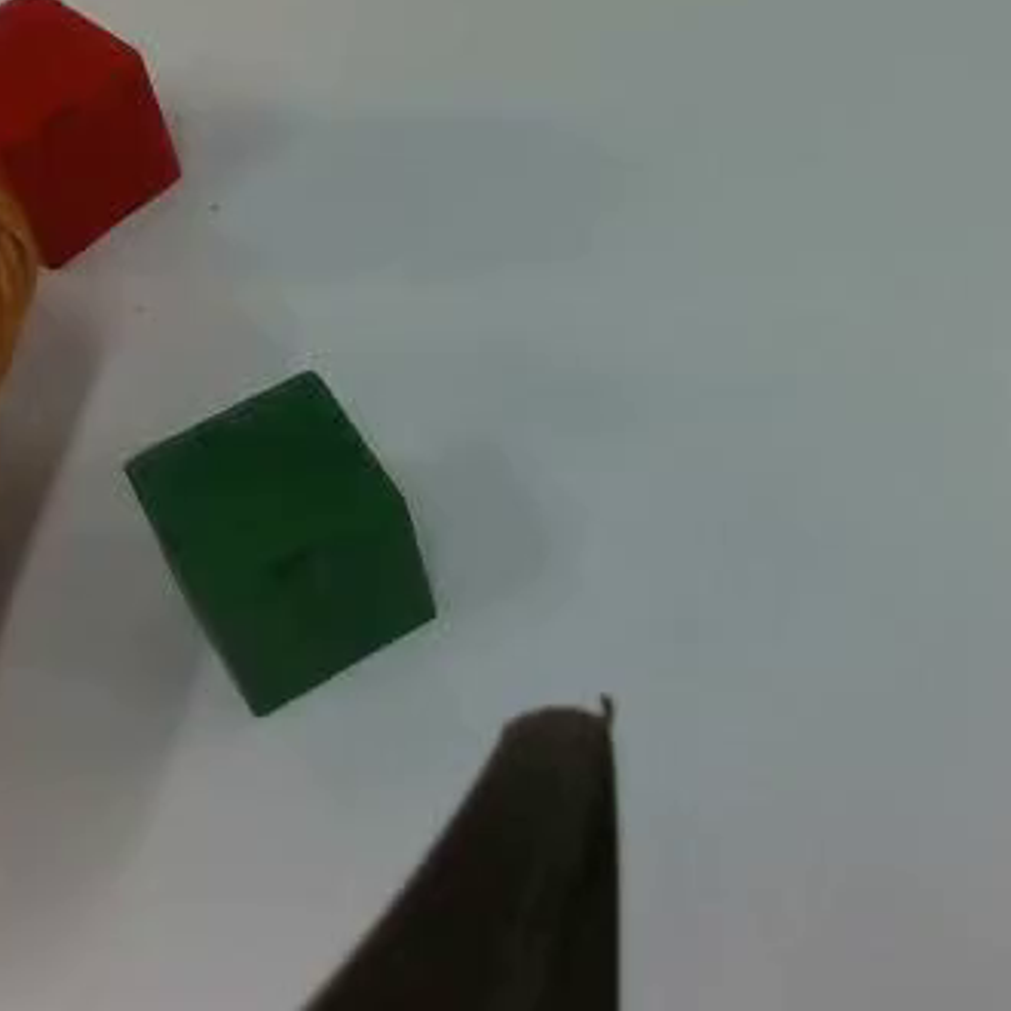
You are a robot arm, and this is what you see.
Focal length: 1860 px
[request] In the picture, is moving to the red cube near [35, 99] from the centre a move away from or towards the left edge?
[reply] Towards
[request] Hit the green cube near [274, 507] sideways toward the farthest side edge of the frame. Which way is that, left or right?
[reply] Right
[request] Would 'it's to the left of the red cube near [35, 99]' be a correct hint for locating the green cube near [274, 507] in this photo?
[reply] No
